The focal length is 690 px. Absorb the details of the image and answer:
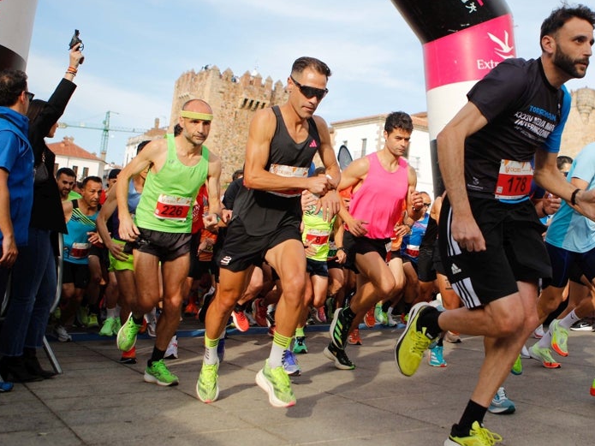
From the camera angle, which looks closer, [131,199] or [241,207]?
[241,207]

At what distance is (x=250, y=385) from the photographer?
5183 millimetres

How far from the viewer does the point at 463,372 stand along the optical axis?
5.95 m

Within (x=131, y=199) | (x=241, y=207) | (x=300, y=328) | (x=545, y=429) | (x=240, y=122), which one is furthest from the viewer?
(x=240, y=122)

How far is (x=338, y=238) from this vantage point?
7.80 metres

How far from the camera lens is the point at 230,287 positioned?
4754mm

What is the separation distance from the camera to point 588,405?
4652 millimetres

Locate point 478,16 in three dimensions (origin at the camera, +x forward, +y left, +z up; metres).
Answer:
(9.06, -2.46, 2.80)

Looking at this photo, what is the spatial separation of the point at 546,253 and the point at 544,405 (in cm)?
145

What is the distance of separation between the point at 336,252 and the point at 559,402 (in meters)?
3.87

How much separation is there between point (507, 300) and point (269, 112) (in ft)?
7.07

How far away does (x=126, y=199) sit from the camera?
5.76 metres

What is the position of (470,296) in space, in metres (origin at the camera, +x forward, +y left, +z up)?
(3.53, -0.89, -0.38)

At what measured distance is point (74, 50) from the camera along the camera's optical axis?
5.29m

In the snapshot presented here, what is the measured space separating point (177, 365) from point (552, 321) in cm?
351

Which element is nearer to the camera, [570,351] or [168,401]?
[168,401]

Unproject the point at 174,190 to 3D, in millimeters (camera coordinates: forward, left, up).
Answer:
(5582, 960, 262)

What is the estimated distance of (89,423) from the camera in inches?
155

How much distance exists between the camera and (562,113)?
3781 mm

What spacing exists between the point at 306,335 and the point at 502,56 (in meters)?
4.56

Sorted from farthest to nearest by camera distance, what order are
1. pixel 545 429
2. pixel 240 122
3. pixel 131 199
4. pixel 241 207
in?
pixel 240 122, pixel 131 199, pixel 241 207, pixel 545 429

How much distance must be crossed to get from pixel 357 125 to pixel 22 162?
62.8 metres

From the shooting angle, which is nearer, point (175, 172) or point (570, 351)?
point (175, 172)
